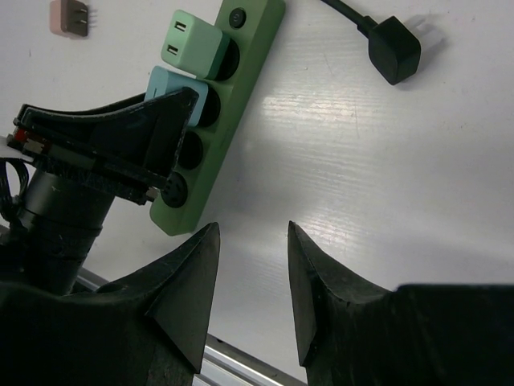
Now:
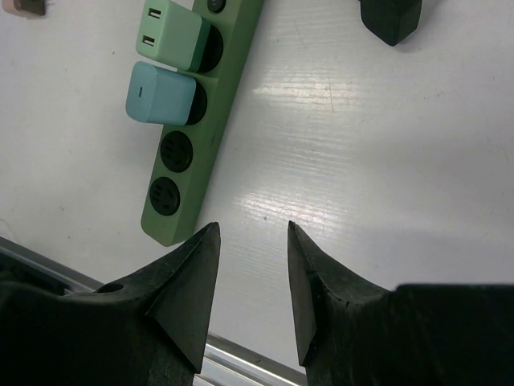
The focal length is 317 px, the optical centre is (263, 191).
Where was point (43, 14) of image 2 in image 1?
[86, 35]
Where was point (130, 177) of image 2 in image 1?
hidden
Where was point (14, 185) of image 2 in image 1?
hidden
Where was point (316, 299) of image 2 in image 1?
on the gripper
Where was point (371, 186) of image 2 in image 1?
[393, 210]
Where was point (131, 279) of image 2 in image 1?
on the gripper
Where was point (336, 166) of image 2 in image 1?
[359, 189]
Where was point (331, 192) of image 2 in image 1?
[353, 214]
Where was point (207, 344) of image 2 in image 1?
[225, 356]
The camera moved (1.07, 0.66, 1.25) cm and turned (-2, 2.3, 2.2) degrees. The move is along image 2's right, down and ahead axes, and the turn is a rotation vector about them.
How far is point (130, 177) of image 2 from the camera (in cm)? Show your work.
Match in image 1: hidden, so can't triangulate
Depth by eye ≈ 35.5 cm
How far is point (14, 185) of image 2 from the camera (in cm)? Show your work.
Match in image 1: hidden, so can't triangulate
Depth by eye ≈ 47.8 cm
